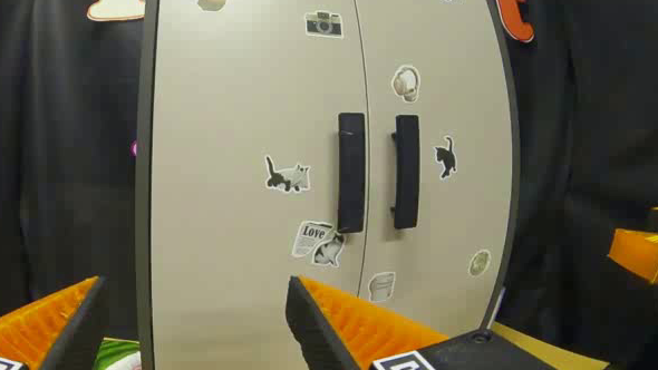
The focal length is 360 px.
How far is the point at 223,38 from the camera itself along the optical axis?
0.350 metres

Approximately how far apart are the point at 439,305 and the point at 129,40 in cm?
84.9

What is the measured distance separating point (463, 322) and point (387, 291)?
19.6 centimetres

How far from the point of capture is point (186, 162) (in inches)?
13.83

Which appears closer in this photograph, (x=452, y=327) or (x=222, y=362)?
(x=222, y=362)

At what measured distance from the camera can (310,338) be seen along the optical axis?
128 millimetres

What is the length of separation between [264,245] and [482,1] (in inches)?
20.35

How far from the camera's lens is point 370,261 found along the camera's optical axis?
0.439 meters

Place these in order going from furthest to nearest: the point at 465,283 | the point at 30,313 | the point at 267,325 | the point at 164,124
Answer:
1. the point at 465,283
2. the point at 267,325
3. the point at 164,124
4. the point at 30,313

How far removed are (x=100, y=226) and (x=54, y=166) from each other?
196 millimetres

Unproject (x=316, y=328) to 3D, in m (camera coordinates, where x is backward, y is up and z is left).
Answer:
(-0.124, -0.060, 0.000)

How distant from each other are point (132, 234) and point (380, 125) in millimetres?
622

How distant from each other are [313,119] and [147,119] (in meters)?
0.183

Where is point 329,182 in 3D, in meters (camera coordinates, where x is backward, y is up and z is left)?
(-0.406, 0.003, -0.001)

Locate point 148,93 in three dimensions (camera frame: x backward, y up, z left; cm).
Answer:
(-32.7, 10.9, 18.7)

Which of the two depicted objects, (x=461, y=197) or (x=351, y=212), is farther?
(x=461, y=197)

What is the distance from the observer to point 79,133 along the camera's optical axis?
0.637m

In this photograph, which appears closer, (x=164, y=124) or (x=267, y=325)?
(x=164, y=124)

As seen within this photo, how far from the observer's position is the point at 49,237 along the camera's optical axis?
0.645 meters

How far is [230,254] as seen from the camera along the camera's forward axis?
38.1 cm

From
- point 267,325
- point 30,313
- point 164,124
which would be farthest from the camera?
point 267,325

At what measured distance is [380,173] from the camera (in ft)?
1.395

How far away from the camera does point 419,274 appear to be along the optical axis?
1.541ft
